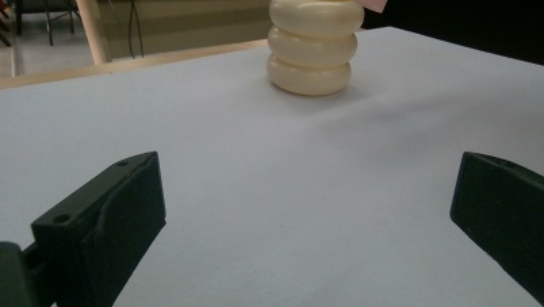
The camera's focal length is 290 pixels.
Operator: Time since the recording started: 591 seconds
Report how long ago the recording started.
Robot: The recording started 591 seconds ago.
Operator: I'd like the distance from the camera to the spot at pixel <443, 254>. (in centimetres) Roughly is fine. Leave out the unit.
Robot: 17
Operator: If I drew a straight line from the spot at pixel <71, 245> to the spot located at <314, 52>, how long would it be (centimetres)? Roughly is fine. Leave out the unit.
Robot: 29
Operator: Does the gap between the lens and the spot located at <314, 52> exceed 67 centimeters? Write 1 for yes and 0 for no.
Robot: 0
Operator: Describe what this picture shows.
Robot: Two dark gripper jaws face a white tabletop with a cream-coloured, ringed object standing near its far edge.
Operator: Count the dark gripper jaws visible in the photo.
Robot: Two jaws
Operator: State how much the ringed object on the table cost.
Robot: I can't tell its price from the photo.
